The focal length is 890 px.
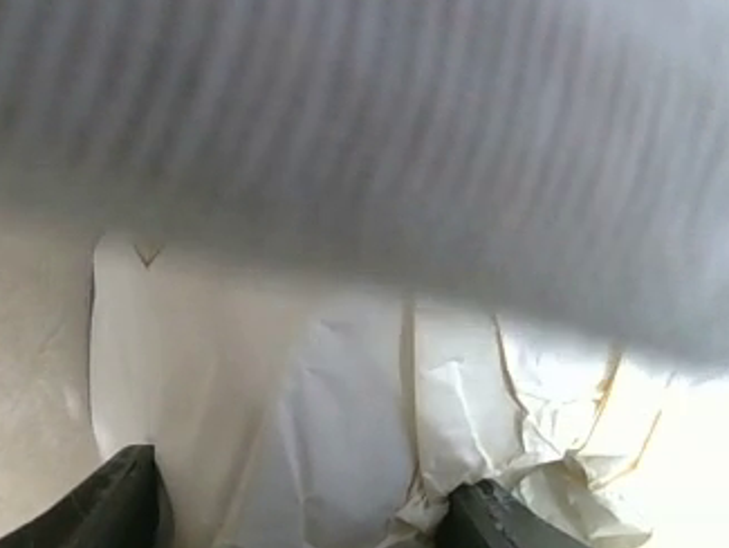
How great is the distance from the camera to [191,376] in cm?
12.5

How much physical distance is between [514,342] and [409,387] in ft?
0.05

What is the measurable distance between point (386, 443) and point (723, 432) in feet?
0.18

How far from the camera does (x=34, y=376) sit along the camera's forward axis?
0.661 ft

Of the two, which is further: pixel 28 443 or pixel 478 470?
pixel 28 443

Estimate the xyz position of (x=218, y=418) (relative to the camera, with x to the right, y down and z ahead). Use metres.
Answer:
(-0.020, 0.020, 0.117)

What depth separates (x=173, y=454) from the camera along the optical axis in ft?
0.41

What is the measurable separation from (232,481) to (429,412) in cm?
2.7

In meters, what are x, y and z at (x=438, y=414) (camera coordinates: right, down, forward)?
(0.010, 0.018, 0.115)

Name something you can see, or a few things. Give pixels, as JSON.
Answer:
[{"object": "blurred white dotted band", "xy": [243, 55]}]

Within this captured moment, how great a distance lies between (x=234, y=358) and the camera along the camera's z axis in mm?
117

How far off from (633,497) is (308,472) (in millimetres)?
51

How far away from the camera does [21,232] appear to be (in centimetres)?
19.4

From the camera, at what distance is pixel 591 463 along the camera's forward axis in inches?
4.95

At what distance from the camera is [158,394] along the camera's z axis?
134mm

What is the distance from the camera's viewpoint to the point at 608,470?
12.7 cm
